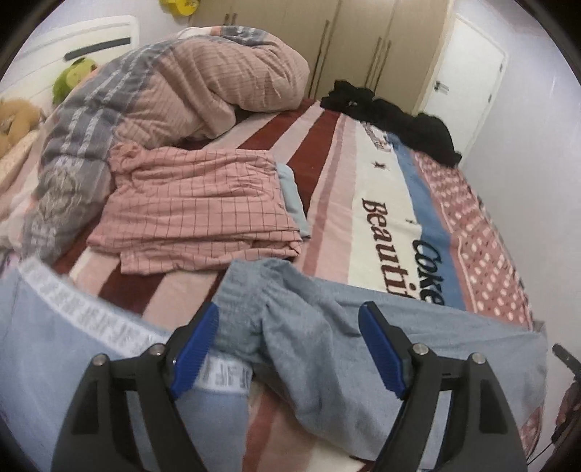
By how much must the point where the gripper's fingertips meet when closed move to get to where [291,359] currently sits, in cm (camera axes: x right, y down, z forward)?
(0.2, 4.0, 0.0)

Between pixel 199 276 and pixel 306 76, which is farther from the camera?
pixel 306 76

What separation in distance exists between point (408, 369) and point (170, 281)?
241 mm

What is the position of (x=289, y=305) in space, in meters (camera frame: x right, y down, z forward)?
(0.001, 0.043, 0.154)

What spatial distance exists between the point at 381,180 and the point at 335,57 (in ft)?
5.097

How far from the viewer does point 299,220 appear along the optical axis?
0.994 ft

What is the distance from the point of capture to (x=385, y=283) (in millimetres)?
282

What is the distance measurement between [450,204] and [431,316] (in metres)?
0.396

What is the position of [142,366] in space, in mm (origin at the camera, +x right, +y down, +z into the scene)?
(-53, 44, 58)

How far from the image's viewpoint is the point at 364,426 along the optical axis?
0.129 m

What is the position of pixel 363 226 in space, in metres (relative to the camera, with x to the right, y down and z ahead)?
(0.123, -0.030, 0.351)

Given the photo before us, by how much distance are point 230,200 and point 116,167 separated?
0.213 m

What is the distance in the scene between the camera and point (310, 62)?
51.97 inches

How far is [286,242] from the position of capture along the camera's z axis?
0.273 m

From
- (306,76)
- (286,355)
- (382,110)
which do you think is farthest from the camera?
(382,110)

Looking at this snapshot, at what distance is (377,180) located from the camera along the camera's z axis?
469mm

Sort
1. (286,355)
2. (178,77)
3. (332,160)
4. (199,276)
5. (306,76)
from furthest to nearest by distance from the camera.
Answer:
(306,76)
(332,160)
(178,77)
(199,276)
(286,355)

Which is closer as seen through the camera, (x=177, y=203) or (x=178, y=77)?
(x=177, y=203)

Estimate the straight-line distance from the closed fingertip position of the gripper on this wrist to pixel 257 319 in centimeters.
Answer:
2.6

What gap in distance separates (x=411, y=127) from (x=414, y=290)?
772 millimetres

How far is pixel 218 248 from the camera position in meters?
0.245

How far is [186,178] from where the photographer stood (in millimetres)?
275

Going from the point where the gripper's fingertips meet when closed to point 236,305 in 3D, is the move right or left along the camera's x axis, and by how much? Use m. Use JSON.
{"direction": "left", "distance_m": 0.034}

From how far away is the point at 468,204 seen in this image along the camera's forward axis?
1.743 feet

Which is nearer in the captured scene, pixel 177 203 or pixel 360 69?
pixel 177 203

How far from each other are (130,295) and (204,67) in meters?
0.453

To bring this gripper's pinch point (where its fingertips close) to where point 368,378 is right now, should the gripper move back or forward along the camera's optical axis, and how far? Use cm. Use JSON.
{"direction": "forward", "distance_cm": 5.0}
